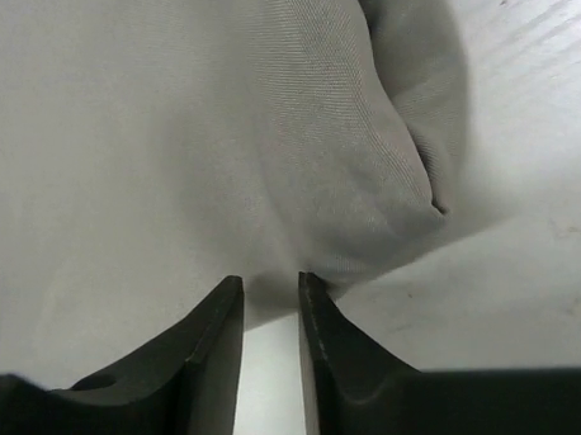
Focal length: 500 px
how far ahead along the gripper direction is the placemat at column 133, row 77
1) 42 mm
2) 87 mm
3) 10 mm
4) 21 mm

2

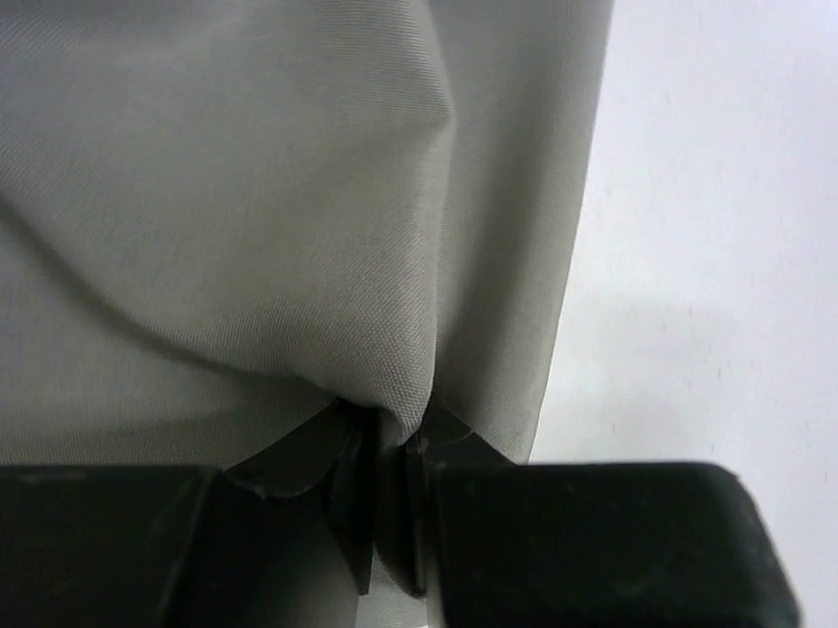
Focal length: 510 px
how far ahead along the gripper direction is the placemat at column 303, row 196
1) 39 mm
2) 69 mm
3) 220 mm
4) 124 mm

1

